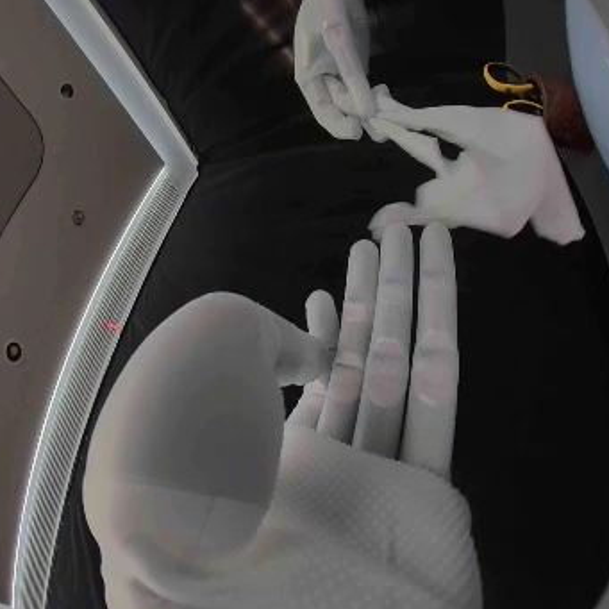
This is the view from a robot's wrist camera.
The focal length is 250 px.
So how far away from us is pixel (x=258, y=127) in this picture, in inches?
47.4 in.
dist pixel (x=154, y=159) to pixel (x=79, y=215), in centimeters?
51.8 cm.
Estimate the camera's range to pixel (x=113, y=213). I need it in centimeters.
94.1 cm.
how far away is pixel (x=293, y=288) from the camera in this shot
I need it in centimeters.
75.7 cm.
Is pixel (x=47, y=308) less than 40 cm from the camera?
No.
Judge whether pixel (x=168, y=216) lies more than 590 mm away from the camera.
Yes.
